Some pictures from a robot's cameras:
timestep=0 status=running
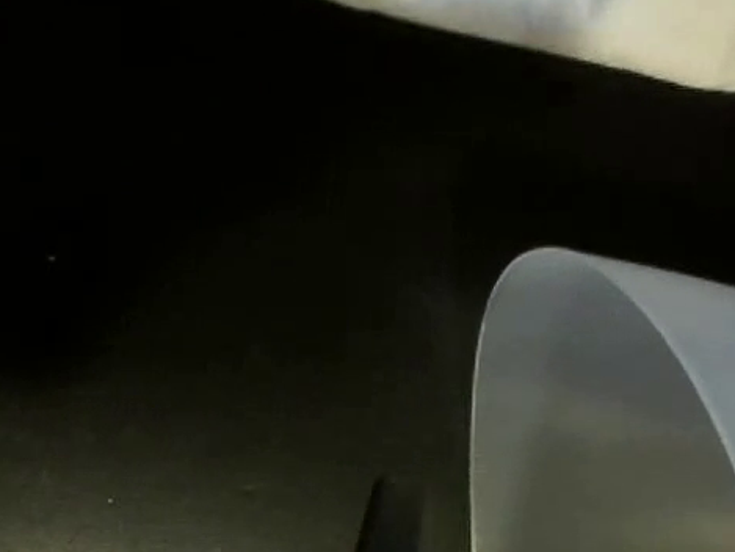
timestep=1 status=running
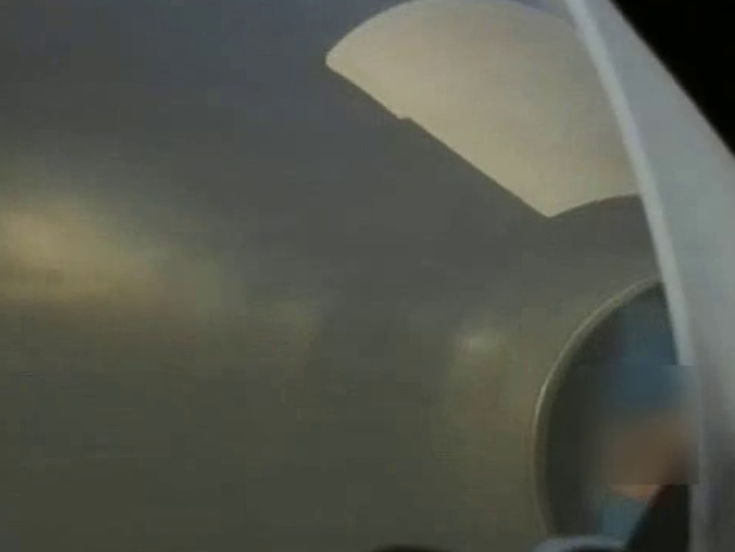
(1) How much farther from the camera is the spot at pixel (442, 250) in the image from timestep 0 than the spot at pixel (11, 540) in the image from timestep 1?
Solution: 5.4 inches
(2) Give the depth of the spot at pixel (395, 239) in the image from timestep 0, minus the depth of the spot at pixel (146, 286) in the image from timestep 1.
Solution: 5.1 inches
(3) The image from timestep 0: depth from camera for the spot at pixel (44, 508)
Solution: 14.8 inches
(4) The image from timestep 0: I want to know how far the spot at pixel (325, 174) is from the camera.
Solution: 15.6 inches
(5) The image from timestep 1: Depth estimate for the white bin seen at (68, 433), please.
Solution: 10.6 inches
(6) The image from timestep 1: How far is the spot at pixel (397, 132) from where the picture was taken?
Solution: 9.9 inches
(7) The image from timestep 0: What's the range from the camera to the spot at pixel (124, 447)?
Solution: 15.0 inches
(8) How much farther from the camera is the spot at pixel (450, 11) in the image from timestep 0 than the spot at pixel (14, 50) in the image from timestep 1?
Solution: 5.8 inches
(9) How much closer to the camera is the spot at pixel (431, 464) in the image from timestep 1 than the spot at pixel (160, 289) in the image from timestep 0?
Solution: 4.4 inches
